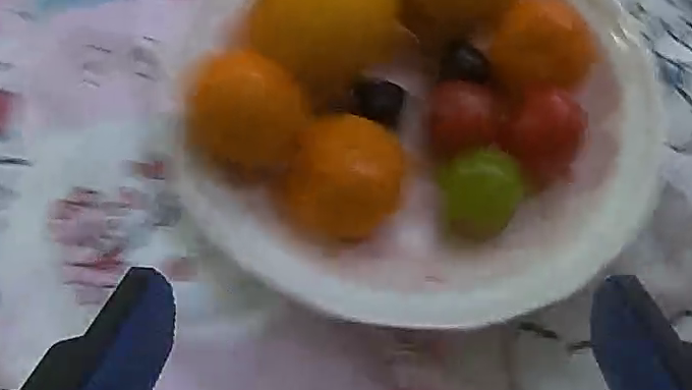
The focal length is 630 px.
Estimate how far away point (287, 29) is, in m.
0.221
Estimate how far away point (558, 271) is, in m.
0.202
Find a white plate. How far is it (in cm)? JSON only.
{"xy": [413, 276], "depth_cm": 21.5}
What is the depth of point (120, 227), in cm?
21.5
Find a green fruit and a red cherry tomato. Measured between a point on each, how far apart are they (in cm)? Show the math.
Green fruit: at (480, 183), depth: about 22.0 cm
Red cherry tomato: at (542, 133), depth: about 22.7 cm
Difference across the image: about 3.0 cm
Depth difference = 22.7 - 22.0 = 0.7 cm
Distance = sqrt(difference across the image^2 + depth difference^2) = sqrt(3.0^2 + 0.7^2) = 3.1 cm
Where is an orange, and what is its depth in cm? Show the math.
Position in the image: (345, 183)
Edge pixels: (323, 237), (371, 121)
Size in the image = sqrt((371 - 323)^2 + (237 - 121)^2) = 126 px
Physical size: about 4.4 cm
Depth = focal length * physical size / size in the image = 630 * 4.4 / 126 = 22.0 cm
